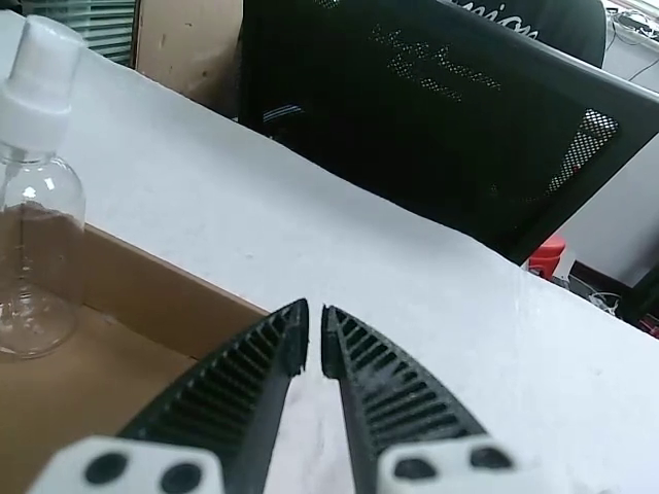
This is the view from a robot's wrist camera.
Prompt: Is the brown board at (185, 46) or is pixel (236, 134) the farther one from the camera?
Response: brown board at (185, 46)

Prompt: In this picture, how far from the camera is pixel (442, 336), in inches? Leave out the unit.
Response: 12.4

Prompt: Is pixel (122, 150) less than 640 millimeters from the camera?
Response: Yes.

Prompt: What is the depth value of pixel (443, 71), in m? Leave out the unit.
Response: 0.421

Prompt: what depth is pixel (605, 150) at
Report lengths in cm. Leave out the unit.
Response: 40.5

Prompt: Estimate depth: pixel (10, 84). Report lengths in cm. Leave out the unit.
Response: 15.6

